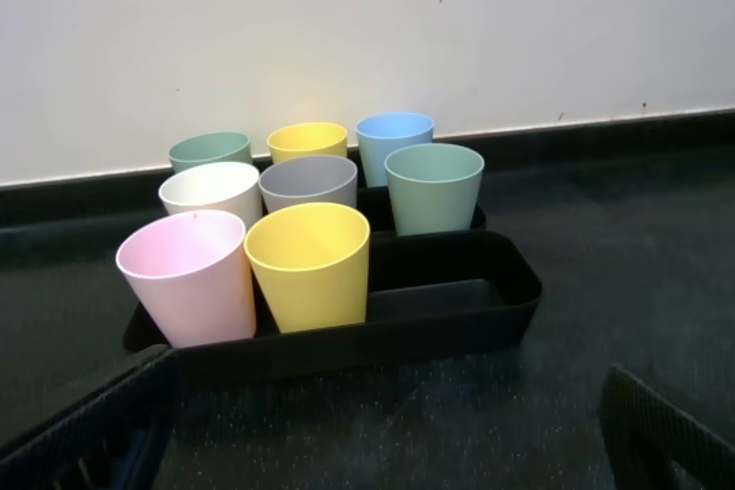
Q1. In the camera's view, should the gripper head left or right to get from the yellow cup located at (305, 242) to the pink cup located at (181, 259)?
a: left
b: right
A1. a

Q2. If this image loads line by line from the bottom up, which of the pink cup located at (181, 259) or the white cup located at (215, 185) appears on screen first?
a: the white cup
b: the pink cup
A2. b

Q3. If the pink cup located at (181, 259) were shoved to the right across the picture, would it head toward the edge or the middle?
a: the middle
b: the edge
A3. a

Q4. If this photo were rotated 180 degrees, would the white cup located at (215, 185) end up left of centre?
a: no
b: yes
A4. a

